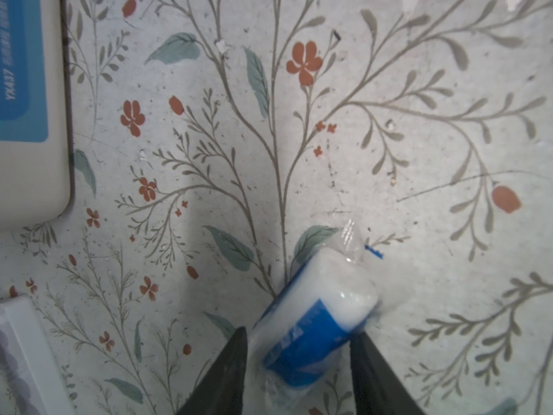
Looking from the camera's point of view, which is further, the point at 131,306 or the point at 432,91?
the point at 131,306

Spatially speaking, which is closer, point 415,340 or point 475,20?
point 475,20

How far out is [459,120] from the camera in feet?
0.261

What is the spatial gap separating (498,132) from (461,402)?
10.8 cm

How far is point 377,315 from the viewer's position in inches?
4.04

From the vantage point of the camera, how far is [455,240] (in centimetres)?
8.6

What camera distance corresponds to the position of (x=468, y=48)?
0.075 meters

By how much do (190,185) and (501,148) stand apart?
136 mm

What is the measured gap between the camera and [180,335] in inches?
5.88

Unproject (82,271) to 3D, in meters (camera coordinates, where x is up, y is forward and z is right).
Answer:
(-0.040, 0.171, -0.130)

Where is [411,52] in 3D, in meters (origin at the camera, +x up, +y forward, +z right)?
(0.054, 0.082, 0.050)

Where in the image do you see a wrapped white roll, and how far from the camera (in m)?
(324, 305), 0.084 m

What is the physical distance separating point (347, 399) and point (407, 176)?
0.107 m

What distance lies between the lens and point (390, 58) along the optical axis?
0.084 metres

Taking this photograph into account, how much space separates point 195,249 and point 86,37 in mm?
120

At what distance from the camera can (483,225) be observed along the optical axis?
8.2 centimetres

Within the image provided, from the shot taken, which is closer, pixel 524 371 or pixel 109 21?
pixel 524 371

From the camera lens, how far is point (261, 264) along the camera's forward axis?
12.0 cm
